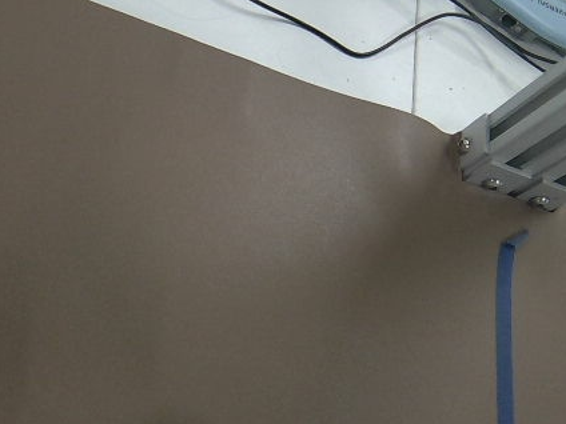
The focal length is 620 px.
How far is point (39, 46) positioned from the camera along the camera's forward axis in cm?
28.7

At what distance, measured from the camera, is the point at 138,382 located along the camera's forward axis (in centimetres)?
24.4

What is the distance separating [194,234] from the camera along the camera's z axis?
0.281m

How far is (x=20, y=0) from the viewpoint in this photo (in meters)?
0.293

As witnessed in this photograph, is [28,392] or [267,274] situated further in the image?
[267,274]

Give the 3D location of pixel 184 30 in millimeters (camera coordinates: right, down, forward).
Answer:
(-73, -135, 463)

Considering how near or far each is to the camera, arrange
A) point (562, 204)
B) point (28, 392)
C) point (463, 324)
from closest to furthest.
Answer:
point (28, 392) < point (463, 324) < point (562, 204)

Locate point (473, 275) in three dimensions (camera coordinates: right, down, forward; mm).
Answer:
(100, 34, 338)

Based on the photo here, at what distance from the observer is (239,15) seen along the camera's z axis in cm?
49.1

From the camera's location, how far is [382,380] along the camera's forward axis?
290mm

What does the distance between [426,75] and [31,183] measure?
386mm

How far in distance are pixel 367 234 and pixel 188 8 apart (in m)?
0.252

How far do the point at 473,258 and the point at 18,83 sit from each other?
247 mm

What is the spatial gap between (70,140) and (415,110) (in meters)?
0.331

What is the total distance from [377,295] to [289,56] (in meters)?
0.252

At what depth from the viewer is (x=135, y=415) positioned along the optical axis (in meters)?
0.238

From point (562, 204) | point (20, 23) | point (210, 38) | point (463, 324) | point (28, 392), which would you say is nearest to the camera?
point (28, 392)

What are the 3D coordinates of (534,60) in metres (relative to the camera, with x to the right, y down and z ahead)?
(0.236, -0.143, 0.615)

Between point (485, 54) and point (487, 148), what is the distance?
28.7cm

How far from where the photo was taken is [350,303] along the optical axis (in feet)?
0.985

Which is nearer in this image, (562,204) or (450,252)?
(450,252)

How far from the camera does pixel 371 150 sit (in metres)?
0.345

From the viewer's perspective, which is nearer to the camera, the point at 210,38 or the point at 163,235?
the point at 163,235
